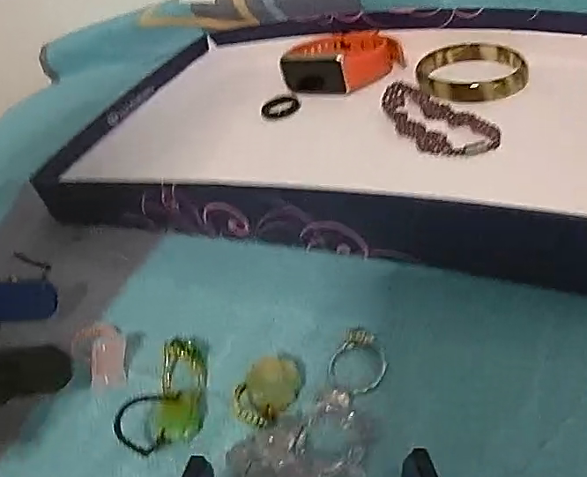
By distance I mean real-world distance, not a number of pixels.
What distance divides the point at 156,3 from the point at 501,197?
43.7cm

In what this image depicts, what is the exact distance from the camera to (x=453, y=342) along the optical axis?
15.7 cm

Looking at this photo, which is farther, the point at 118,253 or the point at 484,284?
the point at 118,253

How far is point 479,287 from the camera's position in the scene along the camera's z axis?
0.557 ft

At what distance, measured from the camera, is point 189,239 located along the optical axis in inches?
9.49

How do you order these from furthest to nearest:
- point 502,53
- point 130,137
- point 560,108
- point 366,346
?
point 130,137 → point 502,53 → point 560,108 → point 366,346

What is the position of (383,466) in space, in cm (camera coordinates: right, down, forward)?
(2.4, 6.0, 13.3)

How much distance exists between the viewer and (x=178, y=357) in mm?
183

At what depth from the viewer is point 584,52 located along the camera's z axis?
26.2 centimetres

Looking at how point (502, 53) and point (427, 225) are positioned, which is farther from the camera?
point (502, 53)

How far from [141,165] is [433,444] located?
23.7cm

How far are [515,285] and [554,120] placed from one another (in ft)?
0.357

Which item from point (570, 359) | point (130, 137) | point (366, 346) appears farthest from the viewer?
point (130, 137)

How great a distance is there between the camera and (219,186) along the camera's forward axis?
0.677 feet

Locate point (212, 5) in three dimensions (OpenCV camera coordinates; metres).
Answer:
(-0.073, -0.216, 0.462)

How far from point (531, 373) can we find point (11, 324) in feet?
0.746

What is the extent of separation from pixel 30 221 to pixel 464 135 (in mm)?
257

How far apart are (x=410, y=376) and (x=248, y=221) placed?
93 millimetres

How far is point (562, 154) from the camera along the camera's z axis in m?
0.209

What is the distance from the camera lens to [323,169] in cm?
24.6

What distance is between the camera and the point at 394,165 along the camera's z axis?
0.234m

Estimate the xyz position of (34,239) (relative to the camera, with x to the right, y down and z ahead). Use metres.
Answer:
(-0.152, -0.004, 0.294)
